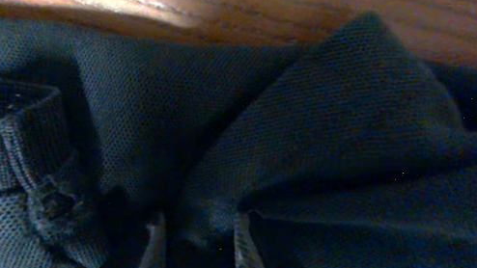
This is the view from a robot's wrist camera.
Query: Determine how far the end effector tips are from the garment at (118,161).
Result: Roughly 1.3 inches.
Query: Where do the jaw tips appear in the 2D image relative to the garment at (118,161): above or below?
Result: Below.
